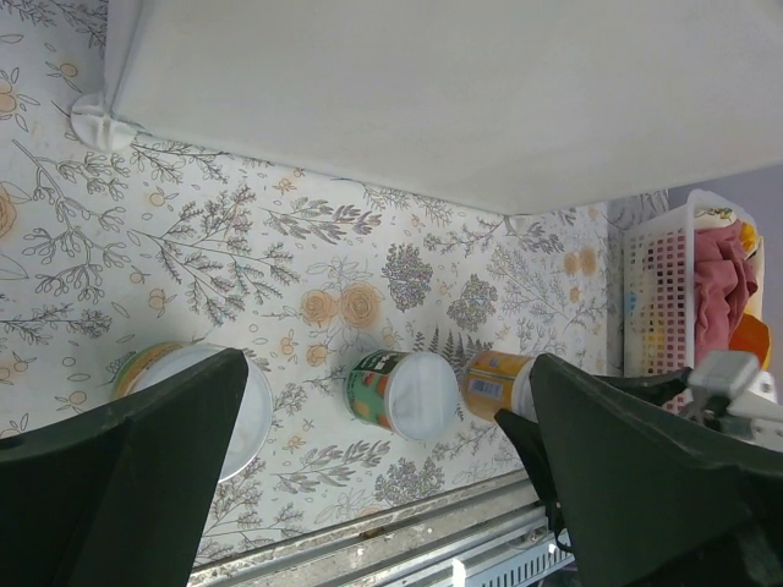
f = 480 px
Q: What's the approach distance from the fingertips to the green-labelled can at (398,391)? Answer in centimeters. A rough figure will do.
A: 9
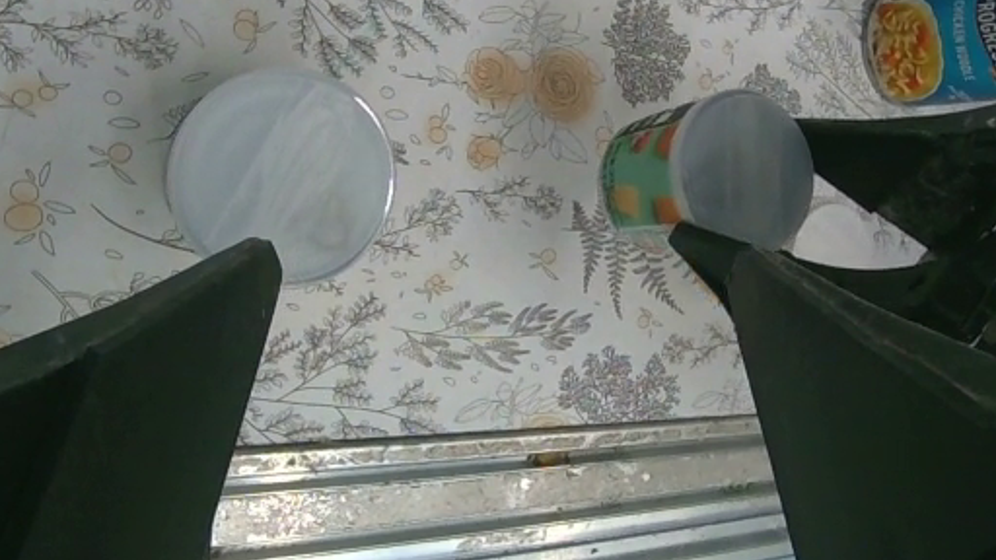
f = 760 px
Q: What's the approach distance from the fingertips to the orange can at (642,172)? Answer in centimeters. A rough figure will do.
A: 12
